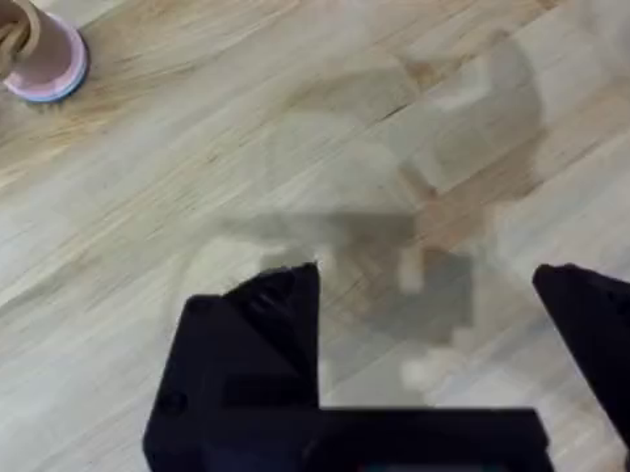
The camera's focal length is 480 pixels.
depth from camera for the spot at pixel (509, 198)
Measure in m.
Around 0.452 metres
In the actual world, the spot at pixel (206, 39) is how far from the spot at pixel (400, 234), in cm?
Around 26.1 centimetres
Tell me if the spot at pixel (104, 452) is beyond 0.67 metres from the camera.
No
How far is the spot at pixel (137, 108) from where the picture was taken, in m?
Around 0.451 metres
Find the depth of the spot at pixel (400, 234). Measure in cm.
Around 44.7 centimetres
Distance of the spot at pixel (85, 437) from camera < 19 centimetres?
No
